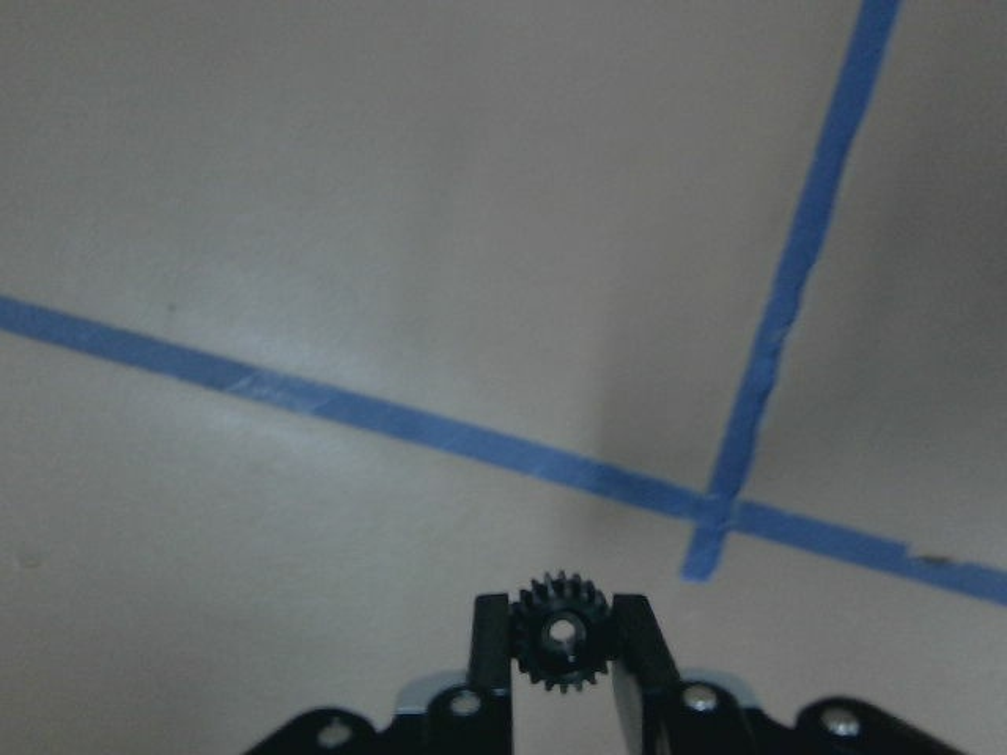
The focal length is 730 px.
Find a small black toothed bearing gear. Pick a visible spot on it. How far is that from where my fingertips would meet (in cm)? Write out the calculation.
Where the fingertips would meet: pixel (560, 641), depth ≈ 16.0 cm
Small black toothed bearing gear: pixel (557, 640), depth ≈ 14.6 cm
Ahead = object depth - fingertip depth = 14.6 - 16.0 = -1.4 cm
Right of the fingertips ≈ -0.2 cm
Down from the fingertips ≈ -0.5 cm
Straight-line distance = √(ahead² + right² + down²) = √((-1.4)² + (-0.2)² + (-0.5)²) = 1.5 cm
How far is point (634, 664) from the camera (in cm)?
13.0
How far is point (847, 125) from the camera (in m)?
0.191
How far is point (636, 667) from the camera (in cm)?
12.8
